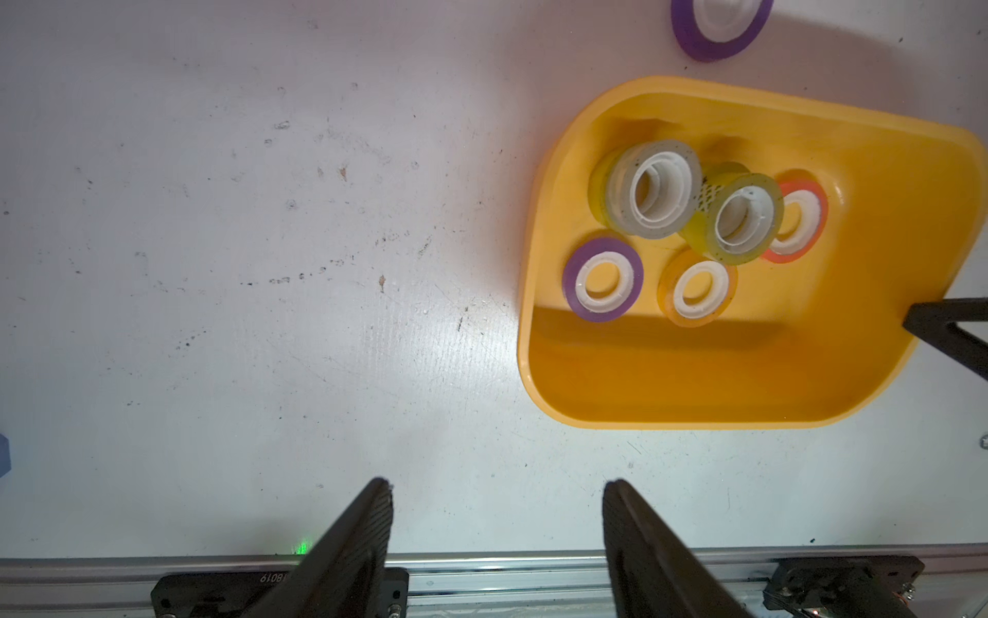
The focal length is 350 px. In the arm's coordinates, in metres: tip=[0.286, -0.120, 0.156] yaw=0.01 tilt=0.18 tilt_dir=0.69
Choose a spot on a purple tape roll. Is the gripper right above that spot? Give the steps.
Purple tape roll: at (605, 250)
Where the gripper would land: (462, 307)
Offset right in the picture ≈ 0.088 m
Offset up in the picture ≈ 0.036 m
Picture right, in the arm's axes = (cos(yaw), sin(yaw)) = (cos(0.01), sin(0.01)) = (1.000, 0.010)
Picture up, in the arm's axes = (-sin(yaw), cos(yaw)) = (-0.010, 1.000)
Move = offset right * picture right + offset up * picture up = 0.088 * (1.000, 0.010) + 0.036 * (-0.010, 1.000) = (0.088, 0.037) m
Target = tip + move = (0.286, -0.120) + (0.088, 0.037) = (0.374, -0.083) m
Length of the move = sqrt(0.088^2 + 0.037^2) = 0.095 m
Lined up (within 0.02 m)? 0.095 >= 0.02, so no
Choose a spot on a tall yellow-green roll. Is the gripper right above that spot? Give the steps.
Tall yellow-green roll: at (732, 228)
Where the gripper would land: (462, 307)
Offset right in the picture ≈ 0.162 m
Offset up in the picture ≈ 0.048 m
Picture right, in the arm's axes = (cos(yaw), sin(yaw)) = (cos(0.01), sin(0.01)) = (1.000, 0.010)
Picture up, in the arm's axes = (-sin(yaw), cos(yaw)) = (-0.010, 1.000)
Move = offset right * picture right + offset up * picture up = 0.162 * (1.000, 0.010) + 0.048 * (-0.010, 1.000) = (0.162, 0.050) m
Target = tip + move = (0.286, -0.120) + (0.162, 0.050) = (0.448, -0.070) m
Length of the move = sqrt(0.162^2 + 0.050^2) = 0.170 m
Lined up (within 0.02 m)? 0.170 >= 0.02, so no
